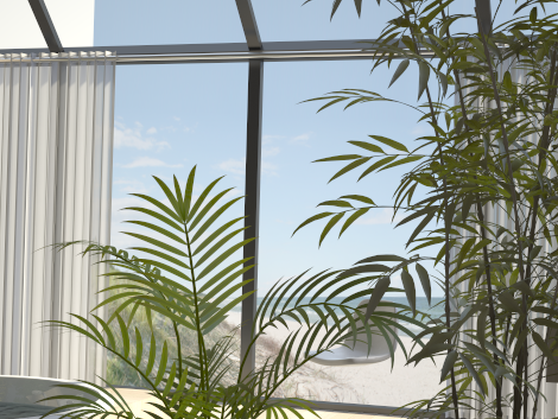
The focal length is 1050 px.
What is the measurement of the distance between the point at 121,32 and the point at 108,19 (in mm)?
268

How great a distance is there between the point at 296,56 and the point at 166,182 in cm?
1023

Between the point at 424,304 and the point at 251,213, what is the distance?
10.3 meters

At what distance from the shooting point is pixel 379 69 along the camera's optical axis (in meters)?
16.4

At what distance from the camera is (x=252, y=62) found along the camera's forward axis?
20.7ft

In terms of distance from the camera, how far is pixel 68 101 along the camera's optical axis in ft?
21.5

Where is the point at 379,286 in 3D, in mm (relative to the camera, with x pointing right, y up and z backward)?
(184, -141, -1915)

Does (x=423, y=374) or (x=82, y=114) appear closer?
(x=82, y=114)

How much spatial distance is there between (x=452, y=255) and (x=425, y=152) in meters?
10.6

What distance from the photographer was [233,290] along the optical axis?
227 cm

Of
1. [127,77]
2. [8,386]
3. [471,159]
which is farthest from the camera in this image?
[127,77]

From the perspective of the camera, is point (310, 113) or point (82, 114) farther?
point (310, 113)

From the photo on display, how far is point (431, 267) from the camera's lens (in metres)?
16.2

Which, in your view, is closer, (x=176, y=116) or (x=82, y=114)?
(x=82, y=114)

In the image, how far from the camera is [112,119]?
6.50 m

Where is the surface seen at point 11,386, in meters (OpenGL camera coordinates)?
(-1.52, -1.01, -6.02)

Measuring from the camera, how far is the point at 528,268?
7.04ft

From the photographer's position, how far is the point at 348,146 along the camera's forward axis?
646 inches

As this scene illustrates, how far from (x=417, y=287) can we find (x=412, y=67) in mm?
3436

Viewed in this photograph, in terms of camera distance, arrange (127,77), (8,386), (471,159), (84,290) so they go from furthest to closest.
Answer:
(127,77) > (84,290) > (8,386) > (471,159)

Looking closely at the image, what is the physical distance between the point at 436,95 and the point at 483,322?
579 inches

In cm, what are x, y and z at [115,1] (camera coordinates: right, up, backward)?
(-244, 312, -1591)

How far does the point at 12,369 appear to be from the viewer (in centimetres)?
663
